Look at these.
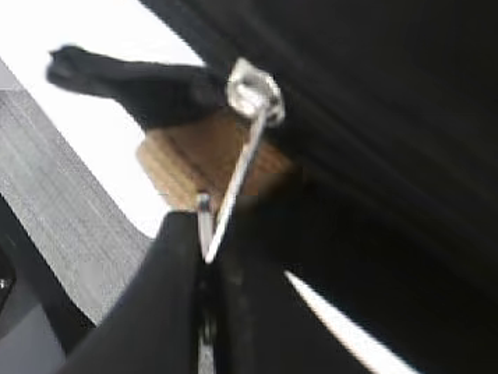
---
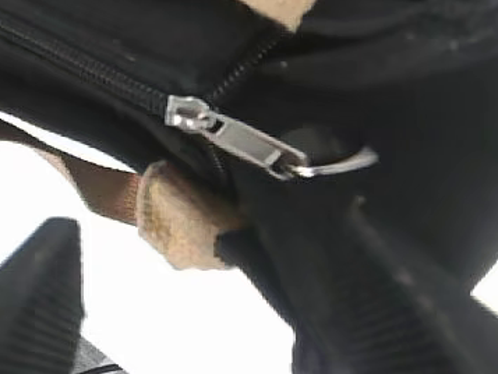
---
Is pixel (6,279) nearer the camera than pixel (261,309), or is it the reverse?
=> pixel (6,279)
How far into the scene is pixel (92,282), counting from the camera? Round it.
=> approx. 17 inches
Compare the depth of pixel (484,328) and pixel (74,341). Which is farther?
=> pixel (74,341)
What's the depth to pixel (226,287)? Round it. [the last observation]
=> approx. 15 inches
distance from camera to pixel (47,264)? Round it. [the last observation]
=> approx. 4 inches
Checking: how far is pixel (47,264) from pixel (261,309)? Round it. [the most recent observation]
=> approx. 11 inches
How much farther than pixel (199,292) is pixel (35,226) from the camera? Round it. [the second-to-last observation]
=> approx. 67 inches
